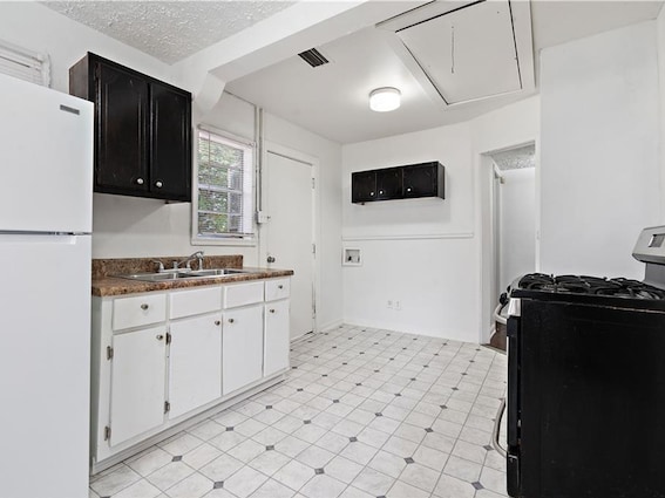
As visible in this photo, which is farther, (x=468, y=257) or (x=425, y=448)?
(x=468, y=257)

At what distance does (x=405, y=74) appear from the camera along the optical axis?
2.83m

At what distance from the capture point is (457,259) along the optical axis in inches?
158

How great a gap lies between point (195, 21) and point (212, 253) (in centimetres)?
177

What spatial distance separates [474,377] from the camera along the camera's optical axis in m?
2.92

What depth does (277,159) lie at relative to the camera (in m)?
3.77

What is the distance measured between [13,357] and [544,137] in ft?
10.7

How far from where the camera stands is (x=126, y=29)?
217 centimetres

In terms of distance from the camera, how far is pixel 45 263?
1.32 m

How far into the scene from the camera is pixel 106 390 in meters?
1.68

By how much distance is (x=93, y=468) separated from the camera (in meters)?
1.66

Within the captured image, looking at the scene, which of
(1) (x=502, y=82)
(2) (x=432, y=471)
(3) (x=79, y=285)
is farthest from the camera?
(1) (x=502, y=82)

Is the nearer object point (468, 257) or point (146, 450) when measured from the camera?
point (146, 450)

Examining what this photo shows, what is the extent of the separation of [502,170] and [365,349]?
4.34 metres

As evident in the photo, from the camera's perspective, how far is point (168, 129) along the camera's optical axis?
2.27 metres

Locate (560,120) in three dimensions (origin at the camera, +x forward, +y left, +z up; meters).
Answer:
(2.40, -1.63, 0.93)

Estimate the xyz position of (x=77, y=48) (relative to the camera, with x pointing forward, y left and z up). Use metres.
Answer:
(2.10, 1.63, 1.28)

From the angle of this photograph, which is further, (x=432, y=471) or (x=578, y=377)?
(x=432, y=471)

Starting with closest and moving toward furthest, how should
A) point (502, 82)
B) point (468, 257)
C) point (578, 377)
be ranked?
point (578, 377) < point (502, 82) < point (468, 257)

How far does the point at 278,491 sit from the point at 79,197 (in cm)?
162

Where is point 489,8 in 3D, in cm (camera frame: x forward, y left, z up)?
(198, -93, 143)

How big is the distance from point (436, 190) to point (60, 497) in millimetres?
3862

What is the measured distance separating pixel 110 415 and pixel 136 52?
2410 millimetres
